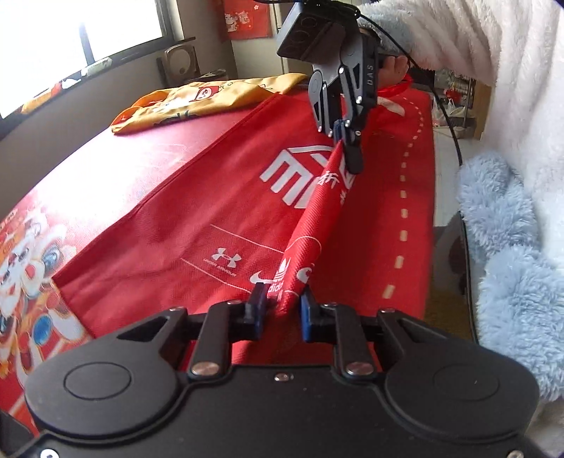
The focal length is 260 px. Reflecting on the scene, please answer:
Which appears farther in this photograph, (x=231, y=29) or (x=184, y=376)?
(x=231, y=29)

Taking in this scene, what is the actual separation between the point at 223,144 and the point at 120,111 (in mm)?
1456

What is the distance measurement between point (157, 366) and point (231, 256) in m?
0.15

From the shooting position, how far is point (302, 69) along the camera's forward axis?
181.6cm

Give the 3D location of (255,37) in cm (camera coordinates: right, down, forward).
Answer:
(-19.4, -143.1, 156.9)

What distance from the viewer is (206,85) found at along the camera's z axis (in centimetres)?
67.1

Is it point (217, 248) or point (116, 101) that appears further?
point (116, 101)

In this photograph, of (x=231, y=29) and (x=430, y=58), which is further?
(x=231, y=29)

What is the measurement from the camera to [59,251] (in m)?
0.25

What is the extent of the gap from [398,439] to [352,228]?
0.609 feet

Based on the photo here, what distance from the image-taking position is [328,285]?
17.7 cm

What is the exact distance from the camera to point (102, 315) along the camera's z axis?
16.7cm

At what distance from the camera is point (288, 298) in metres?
0.13

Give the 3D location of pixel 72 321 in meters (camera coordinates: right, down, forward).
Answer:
(-0.191, 0.084, 0.173)

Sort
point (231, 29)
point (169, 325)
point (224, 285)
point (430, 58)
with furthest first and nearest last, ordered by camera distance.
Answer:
point (231, 29) → point (430, 58) → point (224, 285) → point (169, 325)

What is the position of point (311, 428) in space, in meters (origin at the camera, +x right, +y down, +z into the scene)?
(0.006, 0.038, 0.039)

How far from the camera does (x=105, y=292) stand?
0.595 ft

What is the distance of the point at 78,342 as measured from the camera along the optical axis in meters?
0.16

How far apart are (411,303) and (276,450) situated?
15.2 centimetres

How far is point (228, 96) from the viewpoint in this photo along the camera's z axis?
49.7 centimetres

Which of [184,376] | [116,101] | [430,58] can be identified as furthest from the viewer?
[116,101]

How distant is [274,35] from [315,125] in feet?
5.68

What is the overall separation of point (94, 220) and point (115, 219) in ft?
0.14
